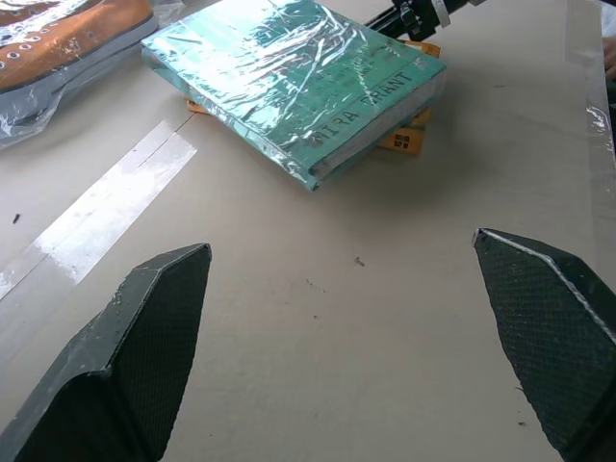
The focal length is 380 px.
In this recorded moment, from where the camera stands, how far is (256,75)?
295mm

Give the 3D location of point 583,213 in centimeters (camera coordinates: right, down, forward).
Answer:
(20.9, -1.4, 28.5)

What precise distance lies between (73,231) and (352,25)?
28.4cm

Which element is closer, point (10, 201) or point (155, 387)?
point (155, 387)

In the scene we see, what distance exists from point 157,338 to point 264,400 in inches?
5.82

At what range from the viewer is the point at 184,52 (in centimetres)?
32.2

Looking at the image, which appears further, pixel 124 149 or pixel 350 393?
pixel 124 149

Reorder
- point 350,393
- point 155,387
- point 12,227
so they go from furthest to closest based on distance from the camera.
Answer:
point 12,227 → point 350,393 → point 155,387

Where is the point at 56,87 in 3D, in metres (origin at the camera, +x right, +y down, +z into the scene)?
(-0.226, -0.131, 0.337)

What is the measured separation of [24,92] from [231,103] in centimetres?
20.0

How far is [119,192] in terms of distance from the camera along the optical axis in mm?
298

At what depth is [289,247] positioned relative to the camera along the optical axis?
26.2cm

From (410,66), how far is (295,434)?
267mm

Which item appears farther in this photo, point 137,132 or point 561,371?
point 137,132

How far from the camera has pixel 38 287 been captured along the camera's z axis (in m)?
0.247

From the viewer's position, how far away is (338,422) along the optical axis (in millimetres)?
192

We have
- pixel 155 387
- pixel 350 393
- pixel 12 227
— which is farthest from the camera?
pixel 12 227

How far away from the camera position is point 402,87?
27.9 centimetres

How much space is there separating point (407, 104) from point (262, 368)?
0.688 ft

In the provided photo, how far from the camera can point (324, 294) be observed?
240mm

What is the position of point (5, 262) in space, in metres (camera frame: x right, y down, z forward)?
(-0.209, 0.021, 0.259)

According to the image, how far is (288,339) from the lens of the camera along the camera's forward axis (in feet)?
0.726

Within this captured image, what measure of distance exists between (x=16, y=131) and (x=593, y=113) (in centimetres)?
53.4
